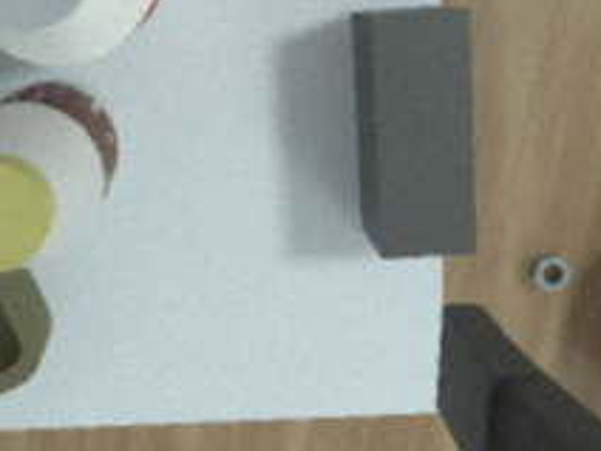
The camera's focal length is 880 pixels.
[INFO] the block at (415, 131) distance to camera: 309 mm
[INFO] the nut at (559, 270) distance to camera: 369 mm
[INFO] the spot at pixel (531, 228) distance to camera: 366 mm
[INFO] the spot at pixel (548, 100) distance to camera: 353 mm
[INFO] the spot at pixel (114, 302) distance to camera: 356 mm
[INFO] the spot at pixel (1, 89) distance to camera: 327 mm
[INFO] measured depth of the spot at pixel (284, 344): 368 mm
